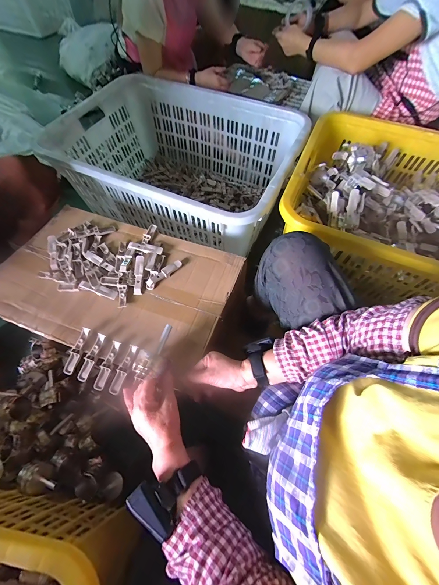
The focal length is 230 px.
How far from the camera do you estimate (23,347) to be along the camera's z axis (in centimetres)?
90.4

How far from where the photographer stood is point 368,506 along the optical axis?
7.63 inches

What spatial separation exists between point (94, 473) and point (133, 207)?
793 mm

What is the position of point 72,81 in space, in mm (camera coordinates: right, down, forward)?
(-1059, -1521, 1682)

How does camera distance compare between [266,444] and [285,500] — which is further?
[266,444]

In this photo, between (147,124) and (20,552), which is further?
(147,124)

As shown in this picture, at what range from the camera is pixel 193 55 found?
1.12 meters

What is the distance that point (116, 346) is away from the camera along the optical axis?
505 mm

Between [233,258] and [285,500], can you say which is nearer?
[285,500]

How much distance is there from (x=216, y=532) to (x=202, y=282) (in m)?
0.45

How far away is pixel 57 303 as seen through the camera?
1.871 feet

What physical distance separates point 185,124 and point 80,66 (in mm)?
1211

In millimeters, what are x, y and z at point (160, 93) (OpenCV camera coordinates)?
(-238, -806, 941)

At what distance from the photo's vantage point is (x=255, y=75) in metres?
1.10

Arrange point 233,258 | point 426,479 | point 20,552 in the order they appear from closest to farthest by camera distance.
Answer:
1. point 426,479
2. point 20,552
3. point 233,258

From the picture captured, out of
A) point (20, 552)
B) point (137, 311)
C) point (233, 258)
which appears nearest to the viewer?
point (20, 552)

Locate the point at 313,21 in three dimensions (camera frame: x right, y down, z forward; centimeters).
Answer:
(34.3, -98.5, 84.2)

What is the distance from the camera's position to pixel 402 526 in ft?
0.55

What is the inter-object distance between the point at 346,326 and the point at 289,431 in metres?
0.19

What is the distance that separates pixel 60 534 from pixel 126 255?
58.3cm

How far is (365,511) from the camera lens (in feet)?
0.63

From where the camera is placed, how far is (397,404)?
0.682 ft

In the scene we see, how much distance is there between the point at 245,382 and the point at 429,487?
28.1 centimetres
